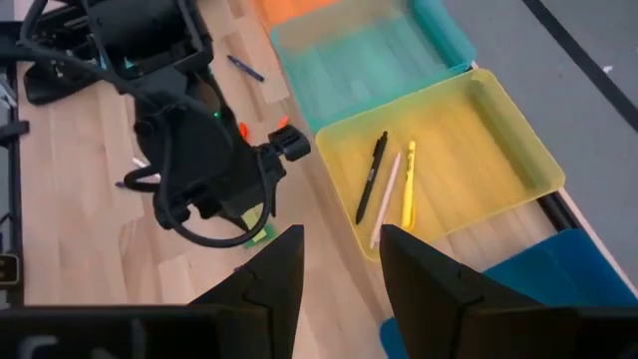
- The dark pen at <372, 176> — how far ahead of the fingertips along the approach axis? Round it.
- 34 centimetres.
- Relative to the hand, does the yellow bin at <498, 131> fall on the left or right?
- That's right.
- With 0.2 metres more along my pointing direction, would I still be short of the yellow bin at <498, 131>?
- yes
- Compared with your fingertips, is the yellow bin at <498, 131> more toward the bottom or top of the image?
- The yellow bin at <498, 131> is nearer the top of the image than the fingertips.
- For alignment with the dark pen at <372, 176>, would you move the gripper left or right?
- From what I can see, right.
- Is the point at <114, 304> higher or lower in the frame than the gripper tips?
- In the frame, the point at <114, 304> appears lower than the gripper tips.
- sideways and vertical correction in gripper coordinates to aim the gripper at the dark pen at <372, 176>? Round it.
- Aligning the claw with the dark pen at <372, 176> in the gripper frame takes 7 centimetres right and 10 centimetres down.
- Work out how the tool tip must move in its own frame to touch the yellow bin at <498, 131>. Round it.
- You'd move 24 centimetres right, 4 centimetres down and 35 centimetres forward.
